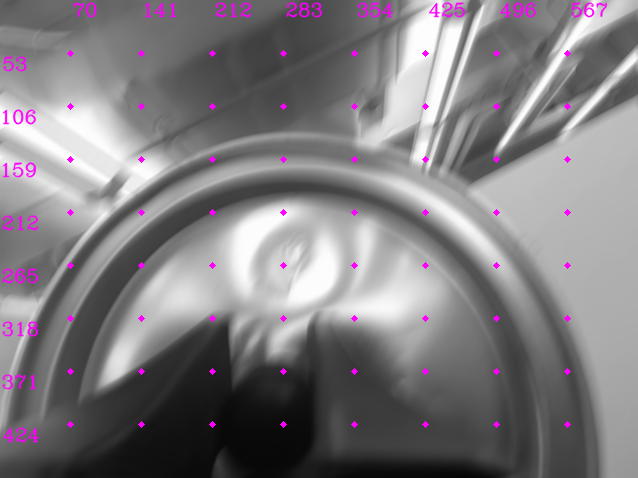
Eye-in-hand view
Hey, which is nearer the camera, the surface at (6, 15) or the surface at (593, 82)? the surface at (6, 15)
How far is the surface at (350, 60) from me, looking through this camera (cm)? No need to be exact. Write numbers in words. one hundred ninety-nine centimetres
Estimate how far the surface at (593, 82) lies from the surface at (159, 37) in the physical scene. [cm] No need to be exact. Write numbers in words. three hundred fourteen centimetres
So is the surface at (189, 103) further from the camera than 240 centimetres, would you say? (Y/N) N
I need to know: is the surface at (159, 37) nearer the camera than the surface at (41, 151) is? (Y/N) N
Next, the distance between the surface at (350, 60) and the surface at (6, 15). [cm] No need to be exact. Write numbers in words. one hundred thirty centimetres
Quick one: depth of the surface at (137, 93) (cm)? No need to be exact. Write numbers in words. one hundred seventy-five centimetres
